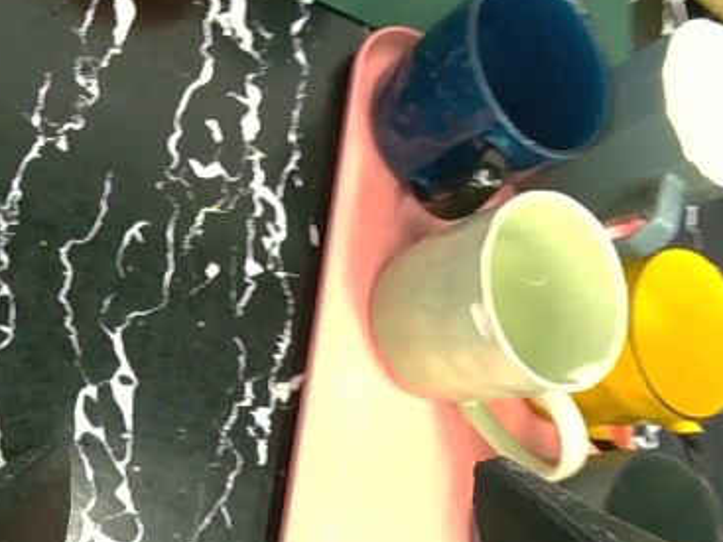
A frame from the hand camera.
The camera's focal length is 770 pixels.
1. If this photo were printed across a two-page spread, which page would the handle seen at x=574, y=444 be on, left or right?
right
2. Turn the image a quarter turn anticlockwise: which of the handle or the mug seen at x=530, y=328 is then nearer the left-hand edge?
the mug
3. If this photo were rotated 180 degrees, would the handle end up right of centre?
no
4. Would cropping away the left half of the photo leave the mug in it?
yes
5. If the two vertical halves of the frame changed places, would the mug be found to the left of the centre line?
yes
